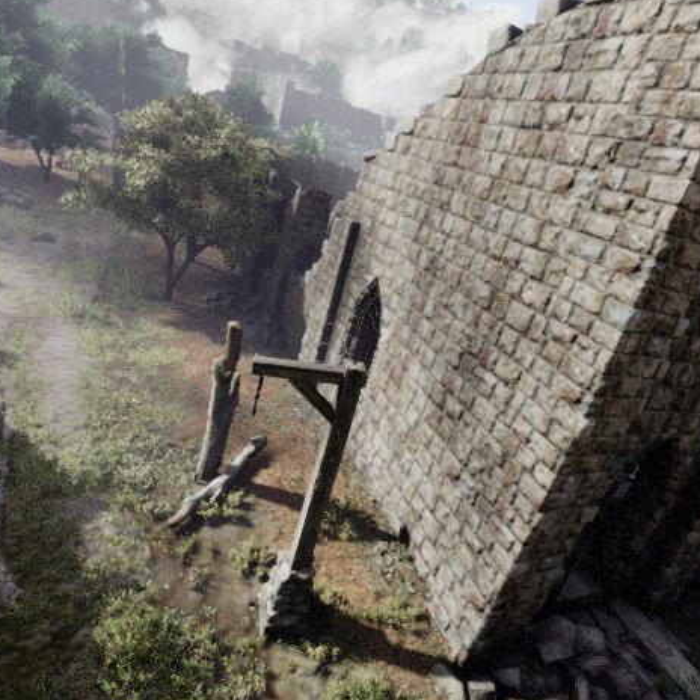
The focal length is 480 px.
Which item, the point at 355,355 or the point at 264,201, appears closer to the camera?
the point at 355,355

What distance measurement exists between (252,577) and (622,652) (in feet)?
23.6

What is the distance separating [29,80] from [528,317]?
129 ft

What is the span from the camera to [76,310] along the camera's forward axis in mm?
18212

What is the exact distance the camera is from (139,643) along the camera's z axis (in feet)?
24.9

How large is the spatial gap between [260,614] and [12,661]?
10.8 feet

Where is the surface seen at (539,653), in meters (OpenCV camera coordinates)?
(3.32, 5.23, 8.44)

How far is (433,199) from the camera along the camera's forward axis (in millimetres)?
10831

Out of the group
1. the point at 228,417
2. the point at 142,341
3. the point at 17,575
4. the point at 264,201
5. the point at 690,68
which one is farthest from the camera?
the point at 264,201

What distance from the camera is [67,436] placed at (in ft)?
38.5

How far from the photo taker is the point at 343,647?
8.36 m

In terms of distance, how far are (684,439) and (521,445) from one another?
380 cm

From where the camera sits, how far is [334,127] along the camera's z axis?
7068 cm

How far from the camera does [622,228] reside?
19.9 feet

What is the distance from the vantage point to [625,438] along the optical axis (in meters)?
7.18

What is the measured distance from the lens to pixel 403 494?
36.4ft

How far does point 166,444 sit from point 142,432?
770 millimetres

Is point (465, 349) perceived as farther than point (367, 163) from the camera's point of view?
No

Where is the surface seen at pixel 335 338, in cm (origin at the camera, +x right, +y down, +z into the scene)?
(-37, -41, 1526)

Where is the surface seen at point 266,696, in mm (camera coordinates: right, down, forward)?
(-1146, 4949, 7496)

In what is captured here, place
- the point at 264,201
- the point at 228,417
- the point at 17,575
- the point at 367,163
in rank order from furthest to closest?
1. the point at 264,201
2. the point at 367,163
3. the point at 228,417
4. the point at 17,575

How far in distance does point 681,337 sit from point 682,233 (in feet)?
5.62

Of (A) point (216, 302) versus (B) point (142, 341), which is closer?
(B) point (142, 341)
